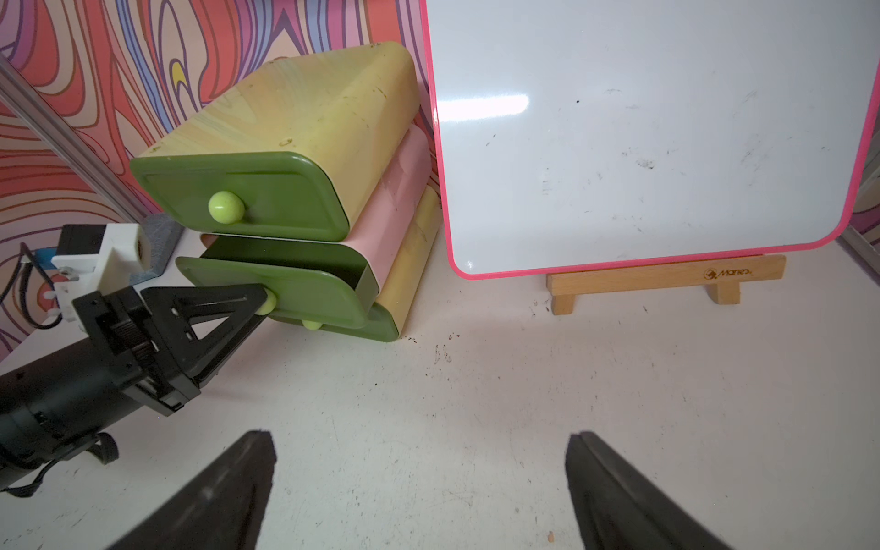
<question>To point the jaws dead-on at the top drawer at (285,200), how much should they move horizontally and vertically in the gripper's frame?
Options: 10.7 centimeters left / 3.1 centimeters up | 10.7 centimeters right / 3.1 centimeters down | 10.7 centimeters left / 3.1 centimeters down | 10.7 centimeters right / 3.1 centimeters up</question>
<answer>10.7 centimeters left / 3.1 centimeters up</answer>
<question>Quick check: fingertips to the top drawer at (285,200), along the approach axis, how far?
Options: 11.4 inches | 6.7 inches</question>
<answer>6.7 inches</answer>
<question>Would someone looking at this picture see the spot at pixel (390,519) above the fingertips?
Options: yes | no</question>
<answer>no</answer>
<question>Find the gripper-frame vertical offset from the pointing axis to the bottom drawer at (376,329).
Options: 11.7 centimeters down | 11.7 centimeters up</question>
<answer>11.7 centimeters down</answer>
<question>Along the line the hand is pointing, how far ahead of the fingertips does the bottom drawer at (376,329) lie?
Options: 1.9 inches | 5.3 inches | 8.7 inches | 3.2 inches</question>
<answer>8.7 inches</answer>
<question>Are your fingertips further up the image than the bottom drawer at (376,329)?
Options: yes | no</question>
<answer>no</answer>
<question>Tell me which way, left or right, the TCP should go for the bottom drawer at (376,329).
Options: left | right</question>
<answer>left</answer>
